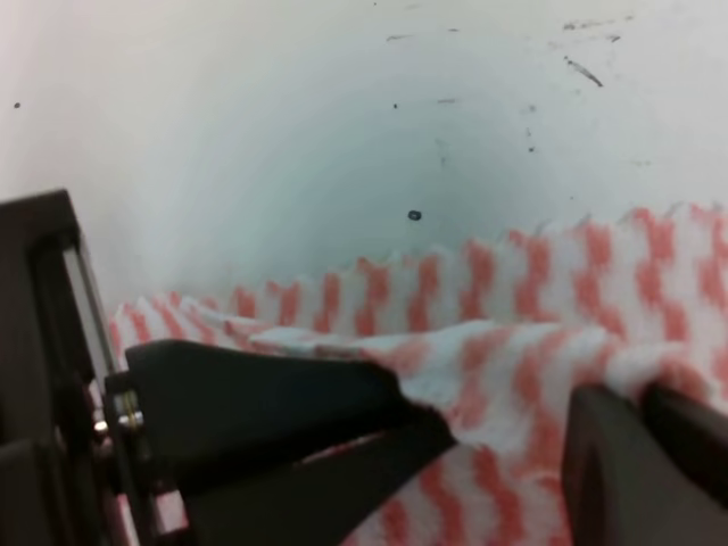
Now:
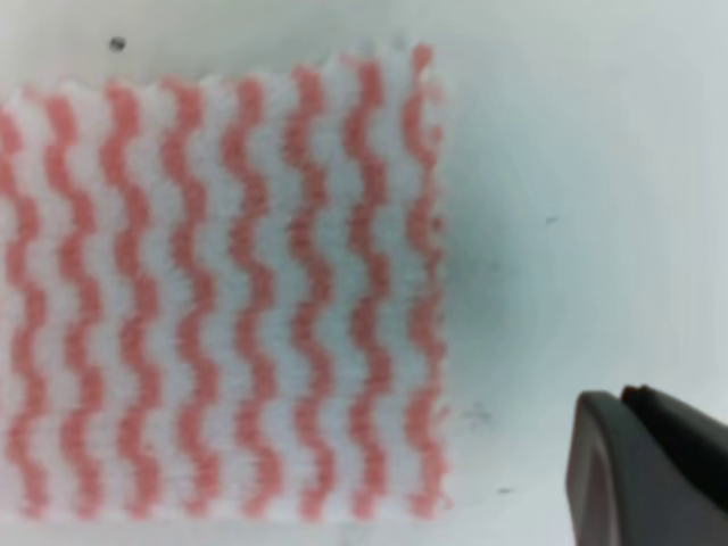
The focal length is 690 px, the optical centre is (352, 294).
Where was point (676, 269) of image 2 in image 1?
out of view
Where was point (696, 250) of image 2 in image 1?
out of view
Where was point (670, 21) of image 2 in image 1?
out of view
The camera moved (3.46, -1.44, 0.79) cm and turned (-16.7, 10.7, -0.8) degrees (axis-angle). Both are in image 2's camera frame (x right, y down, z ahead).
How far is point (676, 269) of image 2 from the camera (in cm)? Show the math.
Match in image 1: out of view, so can't triangulate
Estimated depth ≈ 15.8 cm
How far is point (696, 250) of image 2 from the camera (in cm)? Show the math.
Match in image 1: out of view, so can't triangulate
Estimated depth ≈ 15.7 cm
